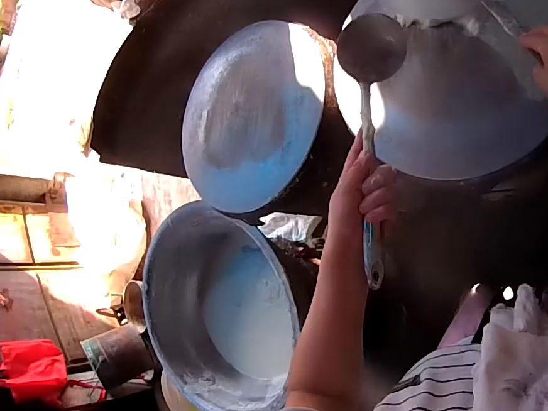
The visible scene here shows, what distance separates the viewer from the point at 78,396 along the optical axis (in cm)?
165.5

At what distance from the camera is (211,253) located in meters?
1.104

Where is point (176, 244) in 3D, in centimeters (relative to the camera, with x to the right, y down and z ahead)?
(-27.9, 10.9, 106.2)

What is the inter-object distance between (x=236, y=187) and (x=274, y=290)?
383 mm

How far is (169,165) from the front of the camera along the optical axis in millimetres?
1131

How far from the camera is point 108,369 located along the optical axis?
5.383 ft

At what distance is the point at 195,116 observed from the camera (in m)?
0.814

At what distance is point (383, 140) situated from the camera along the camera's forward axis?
52.7cm

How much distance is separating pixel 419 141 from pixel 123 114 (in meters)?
0.811

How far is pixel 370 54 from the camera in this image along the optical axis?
1.523 ft

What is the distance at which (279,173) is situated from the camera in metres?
0.656

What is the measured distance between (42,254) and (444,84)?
8.587 feet

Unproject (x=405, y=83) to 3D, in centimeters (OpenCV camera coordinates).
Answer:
(18.2, -17.4, 50.5)

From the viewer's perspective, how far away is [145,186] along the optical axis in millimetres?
2471

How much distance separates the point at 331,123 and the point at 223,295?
26.93 inches

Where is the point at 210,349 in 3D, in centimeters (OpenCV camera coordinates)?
(-21.1, 42.4, 109.5)
